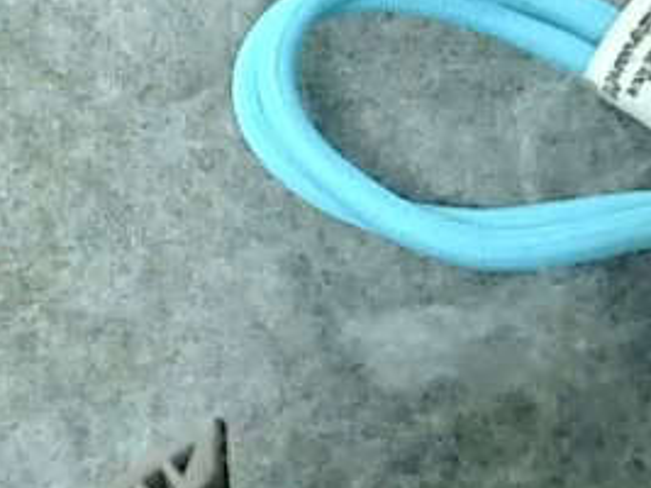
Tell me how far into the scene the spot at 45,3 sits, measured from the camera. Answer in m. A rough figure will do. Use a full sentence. The spot at 45,3 has a depth from the camera of 0.18 m.
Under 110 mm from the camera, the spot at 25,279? No
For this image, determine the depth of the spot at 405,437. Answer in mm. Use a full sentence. The distance from the camera to the spot at 405,437 is 158 mm.
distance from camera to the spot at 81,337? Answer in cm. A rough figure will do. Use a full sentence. The camera is separated from the spot at 81,337 by 17 cm.
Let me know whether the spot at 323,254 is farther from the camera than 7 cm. Yes
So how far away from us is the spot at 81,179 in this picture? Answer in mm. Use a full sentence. The spot at 81,179 is at a depth of 174 mm.
